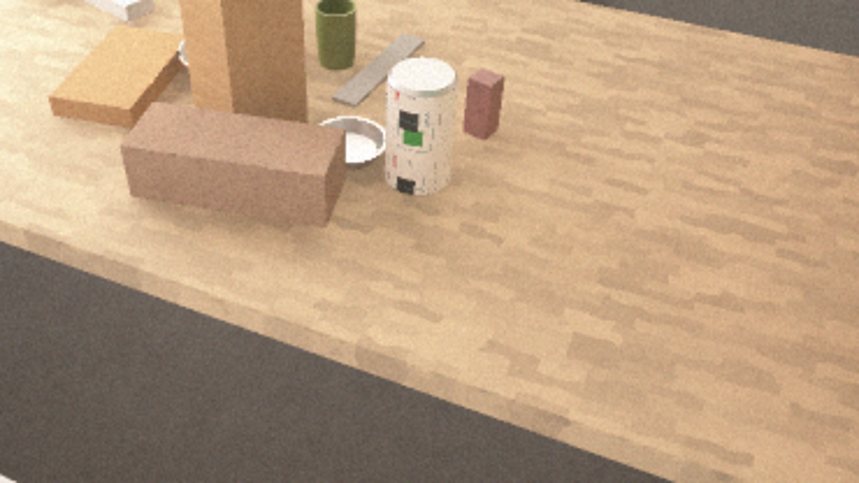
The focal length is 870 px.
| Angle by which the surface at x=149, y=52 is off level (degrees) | 0 |
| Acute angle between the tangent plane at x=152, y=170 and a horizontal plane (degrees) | 90 |
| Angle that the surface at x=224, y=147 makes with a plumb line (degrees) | 90 |
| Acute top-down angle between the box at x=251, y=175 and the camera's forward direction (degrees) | 83 |
